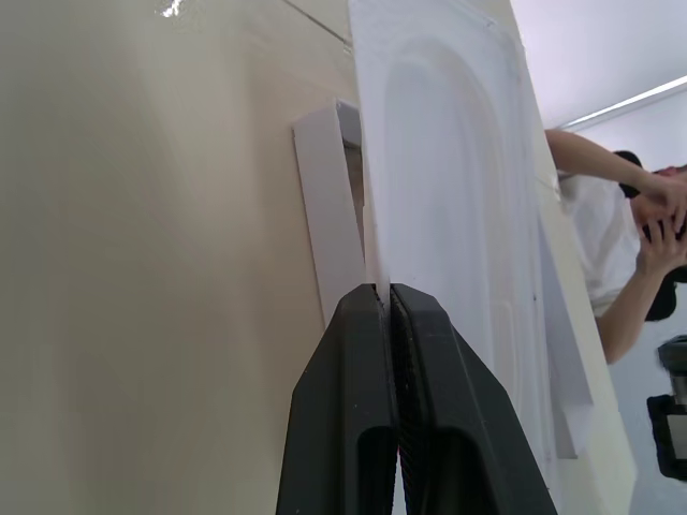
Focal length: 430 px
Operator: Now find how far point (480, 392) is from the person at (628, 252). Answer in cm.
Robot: About 100.5 centimetres apart.
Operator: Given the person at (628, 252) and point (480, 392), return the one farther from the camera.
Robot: The person at (628, 252) is the more distant one.
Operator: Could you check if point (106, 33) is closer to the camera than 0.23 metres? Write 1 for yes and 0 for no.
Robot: 1
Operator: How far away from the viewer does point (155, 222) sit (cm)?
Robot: 12.2 centimetres.
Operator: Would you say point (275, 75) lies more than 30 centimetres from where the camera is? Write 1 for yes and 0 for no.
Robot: 0
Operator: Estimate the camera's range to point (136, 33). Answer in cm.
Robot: Its depth is about 13.4 centimetres.
